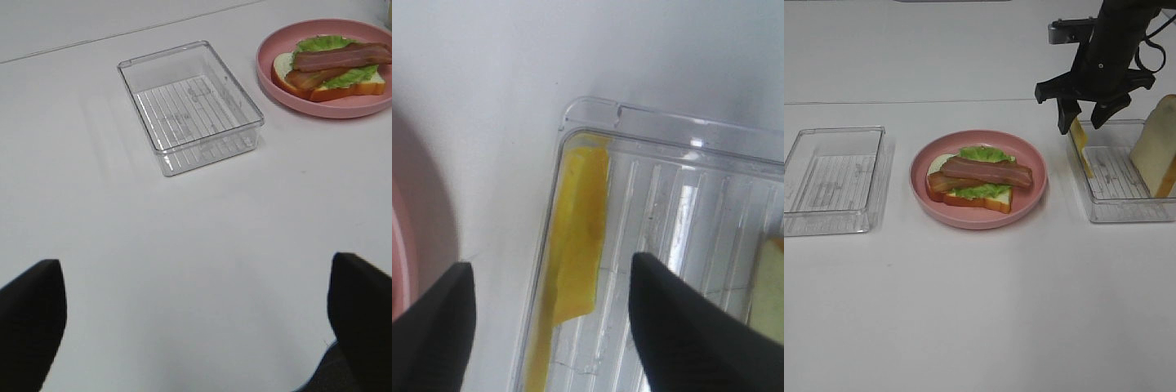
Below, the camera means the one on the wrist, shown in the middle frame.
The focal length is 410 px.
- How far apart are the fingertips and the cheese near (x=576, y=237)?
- 0.056 metres.
